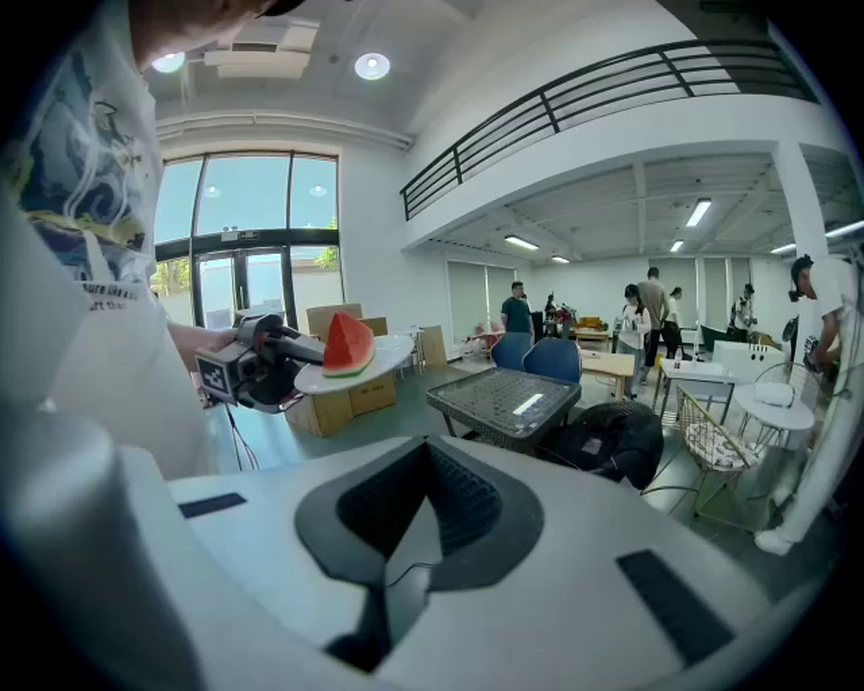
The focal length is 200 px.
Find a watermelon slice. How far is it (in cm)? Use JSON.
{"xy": [350, 346], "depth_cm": 22.1}
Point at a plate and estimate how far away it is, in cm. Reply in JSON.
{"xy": [385, 359], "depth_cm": 23.1}
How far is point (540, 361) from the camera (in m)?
1.393
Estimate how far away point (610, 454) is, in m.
0.570
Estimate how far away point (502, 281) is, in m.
6.069
